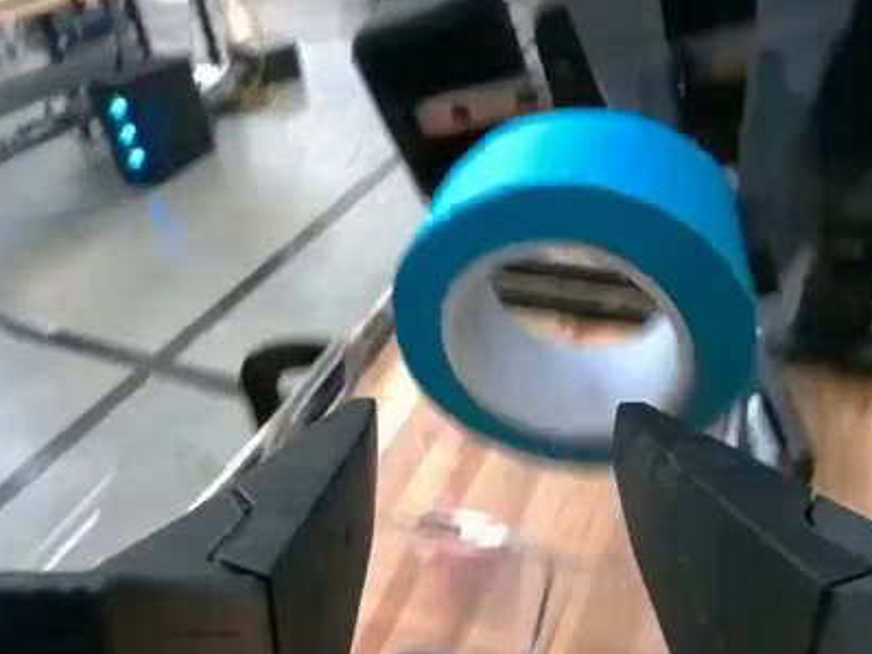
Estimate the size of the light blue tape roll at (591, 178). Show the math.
True size ~ 5.5 cm
Edges: (396, 285), (750, 285)
Apparent size = 750 - 396 = 354 px
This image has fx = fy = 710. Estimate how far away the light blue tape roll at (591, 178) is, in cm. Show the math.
Distance from the camera = focal length * true size / apparent size = 710 * 5.5 / 354 = 11.0 cm
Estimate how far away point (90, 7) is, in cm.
353.6
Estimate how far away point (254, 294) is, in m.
2.52
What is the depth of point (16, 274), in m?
2.87
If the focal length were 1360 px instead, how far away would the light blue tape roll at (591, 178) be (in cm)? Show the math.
Distance from the camera = focal length * true size / apparent size = 1360 * 5.5 / 354 = 21.1 cm
